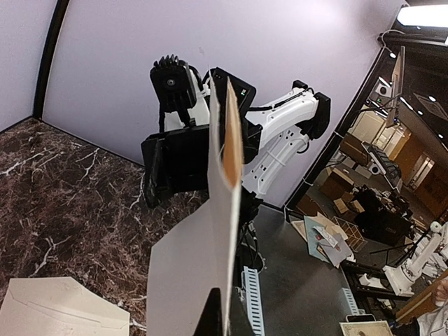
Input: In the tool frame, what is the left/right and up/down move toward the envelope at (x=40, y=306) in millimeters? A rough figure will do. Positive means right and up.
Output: -287, -223
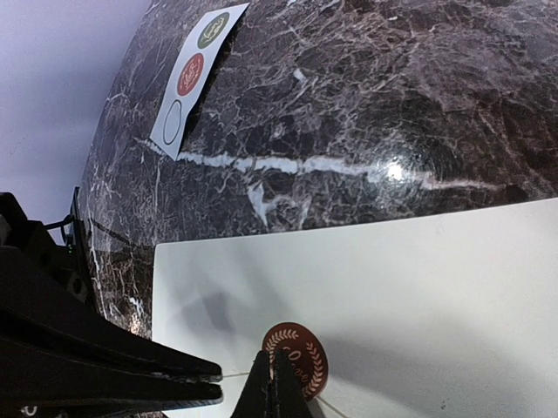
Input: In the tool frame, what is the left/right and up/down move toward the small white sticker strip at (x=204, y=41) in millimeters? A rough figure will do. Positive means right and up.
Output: -47, 114
